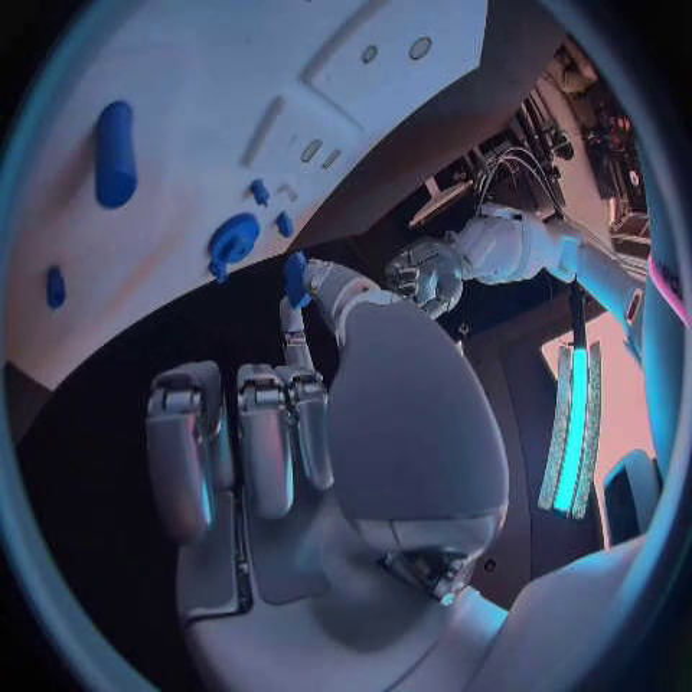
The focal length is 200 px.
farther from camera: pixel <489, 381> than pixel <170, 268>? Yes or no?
Yes.
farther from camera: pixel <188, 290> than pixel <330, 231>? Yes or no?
No.
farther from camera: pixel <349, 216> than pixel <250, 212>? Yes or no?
Yes.
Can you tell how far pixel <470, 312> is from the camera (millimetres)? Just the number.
2369
